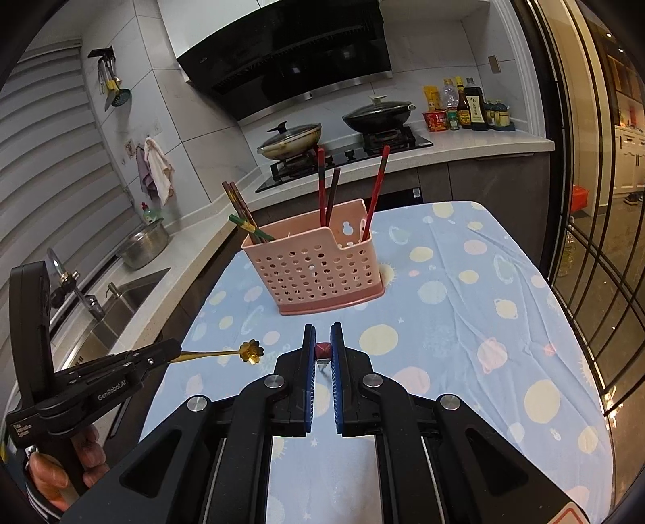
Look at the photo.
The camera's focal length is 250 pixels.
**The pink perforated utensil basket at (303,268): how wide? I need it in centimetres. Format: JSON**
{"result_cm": 17.8}

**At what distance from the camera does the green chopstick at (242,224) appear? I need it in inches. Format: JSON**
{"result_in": 12.1}

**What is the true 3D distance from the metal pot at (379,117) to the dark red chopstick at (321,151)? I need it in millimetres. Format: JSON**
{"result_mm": 795}

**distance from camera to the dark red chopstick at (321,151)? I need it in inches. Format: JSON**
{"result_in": 10.3}

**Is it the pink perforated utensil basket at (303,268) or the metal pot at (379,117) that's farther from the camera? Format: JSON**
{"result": "metal pot"}

